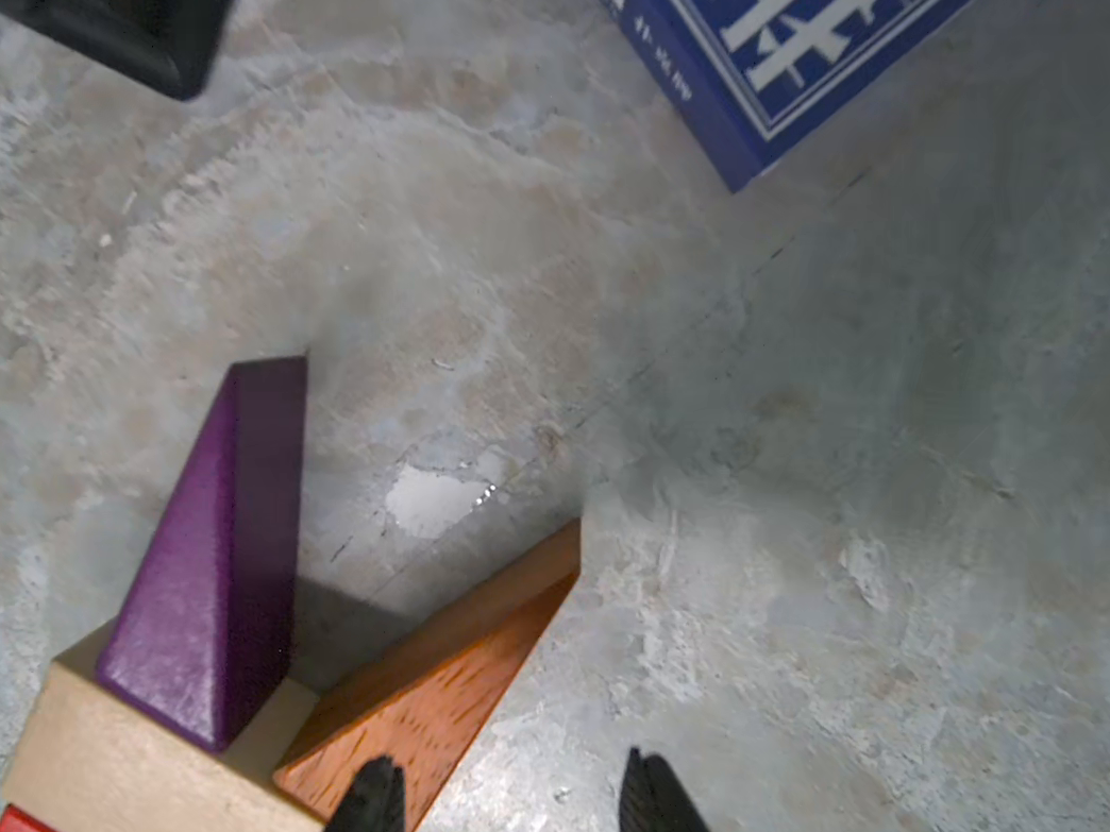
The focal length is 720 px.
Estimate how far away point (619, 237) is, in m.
0.13
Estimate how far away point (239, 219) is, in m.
0.14
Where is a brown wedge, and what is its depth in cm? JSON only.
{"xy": [434, 674], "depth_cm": 12.2}
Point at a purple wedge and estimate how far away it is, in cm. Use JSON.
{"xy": [215, 573], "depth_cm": 12.3}
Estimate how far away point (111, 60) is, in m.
0.13
